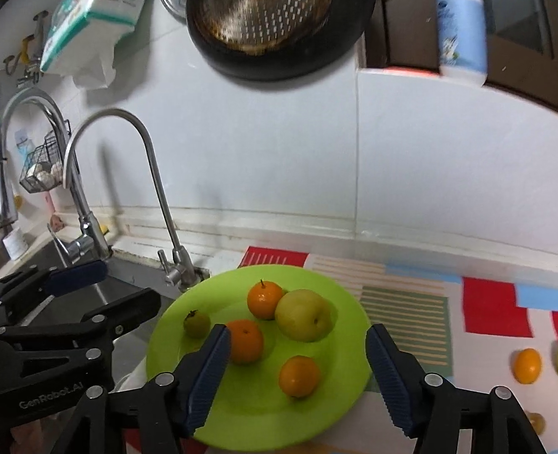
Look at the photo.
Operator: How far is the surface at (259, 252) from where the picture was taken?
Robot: 35.6 cm.
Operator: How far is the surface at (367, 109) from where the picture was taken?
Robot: 25.2 cm.
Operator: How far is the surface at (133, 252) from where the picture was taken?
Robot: 45.4 cm.
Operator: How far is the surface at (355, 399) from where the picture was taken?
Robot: 15.6 cm.
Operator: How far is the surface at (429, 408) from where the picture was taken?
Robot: 5.4 cm.
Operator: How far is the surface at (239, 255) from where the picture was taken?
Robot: 38.4 cm.
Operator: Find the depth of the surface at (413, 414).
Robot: 5.4 cm.
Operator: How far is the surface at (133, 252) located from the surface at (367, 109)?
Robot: 46.4 cm.
